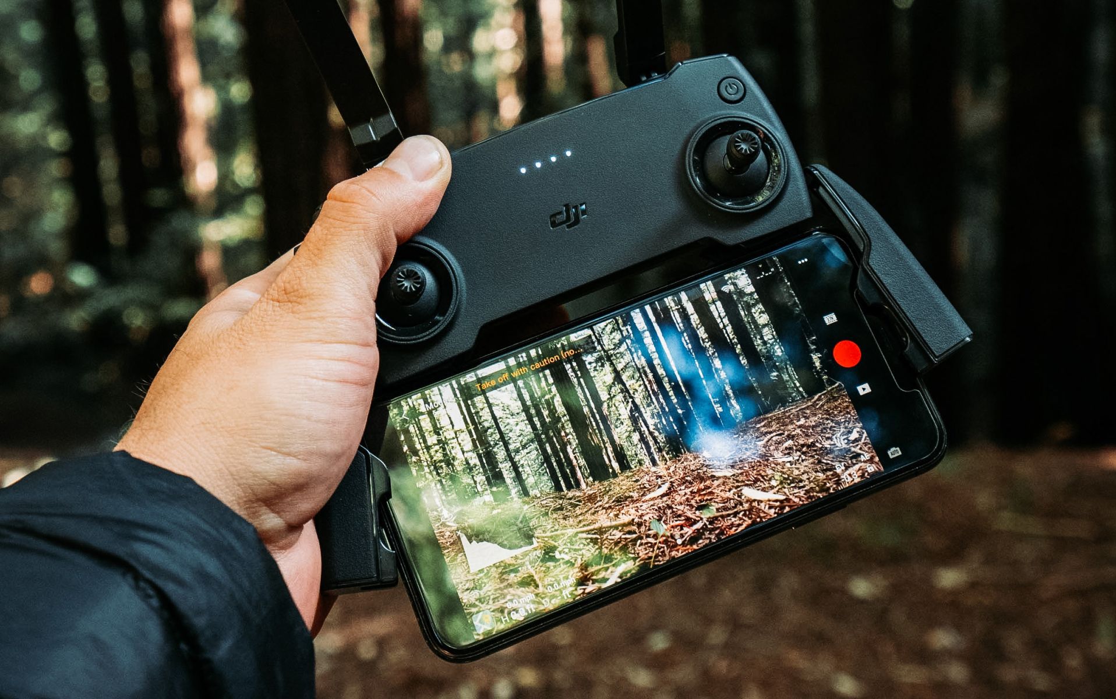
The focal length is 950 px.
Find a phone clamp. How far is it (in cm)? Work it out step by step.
Pixel: (357, 535)
Endpoints: (353, 591), (363, 447)
Size in pixels = √((363 − 353)² + (591 − 447)²) = 144 px
Actual size ≈ 3.8 cm
Distance = focal length × actual size / size in pixels = 950 × 3.8 / 144 = 25.1 cm
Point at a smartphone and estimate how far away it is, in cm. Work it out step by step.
Pixel: (646, 445)
Endpoints: (401, 549), (896, 343)
Size in pixels = √((896 − 401)² + (549 − 343)²) = 536 px
Actual size ≈ 14.5 cm
Distance = focal length × actual size / size in pixels = 950 × 14.5 / 536 = 25.7 cm
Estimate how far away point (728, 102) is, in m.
0.258
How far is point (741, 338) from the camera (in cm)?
25.8
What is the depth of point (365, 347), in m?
0.253
